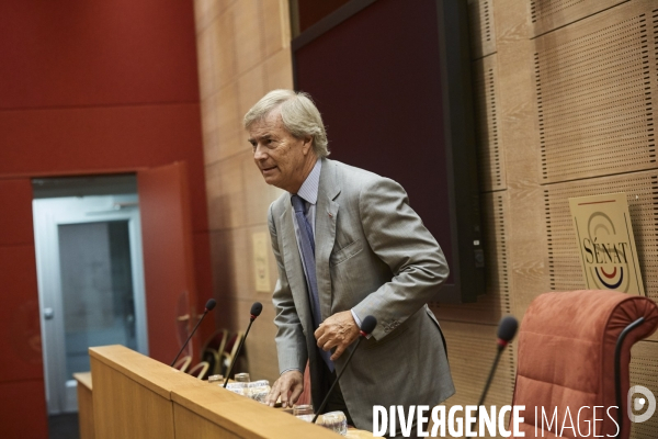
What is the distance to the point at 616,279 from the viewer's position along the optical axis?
2.56m

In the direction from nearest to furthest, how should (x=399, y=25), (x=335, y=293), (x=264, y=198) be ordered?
(x=335, y=293) → (x=399, y=25) → (x=264, y=198)

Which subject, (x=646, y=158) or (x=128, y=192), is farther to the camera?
(x=128, y=192)

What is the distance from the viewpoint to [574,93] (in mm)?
2754

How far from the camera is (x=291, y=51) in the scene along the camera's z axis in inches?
193

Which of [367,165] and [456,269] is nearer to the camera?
[456,269]

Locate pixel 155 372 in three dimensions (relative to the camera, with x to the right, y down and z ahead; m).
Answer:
(-0.51, 0.45, 2.40)

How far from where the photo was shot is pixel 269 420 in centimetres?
155

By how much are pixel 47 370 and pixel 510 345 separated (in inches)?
237

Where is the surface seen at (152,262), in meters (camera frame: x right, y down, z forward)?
(-1.42, 0.35, 6.58)

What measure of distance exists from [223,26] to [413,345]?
4673 millimetres

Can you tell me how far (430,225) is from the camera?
3.40 metres

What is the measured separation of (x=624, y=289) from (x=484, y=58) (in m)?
1.14

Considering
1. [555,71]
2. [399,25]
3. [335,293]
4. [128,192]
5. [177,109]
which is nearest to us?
[335,293]

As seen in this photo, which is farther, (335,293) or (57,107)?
(57,107)

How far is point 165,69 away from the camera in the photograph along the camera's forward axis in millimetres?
6926

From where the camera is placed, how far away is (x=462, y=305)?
3.46m

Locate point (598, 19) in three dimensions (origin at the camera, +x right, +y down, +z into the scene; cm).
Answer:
(87, -64, 263)

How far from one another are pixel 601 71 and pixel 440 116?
2.61 feet

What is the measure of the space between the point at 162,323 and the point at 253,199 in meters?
1.34

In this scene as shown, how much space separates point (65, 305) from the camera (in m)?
8.28

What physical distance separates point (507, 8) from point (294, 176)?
4.15ft

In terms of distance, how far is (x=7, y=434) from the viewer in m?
6.37
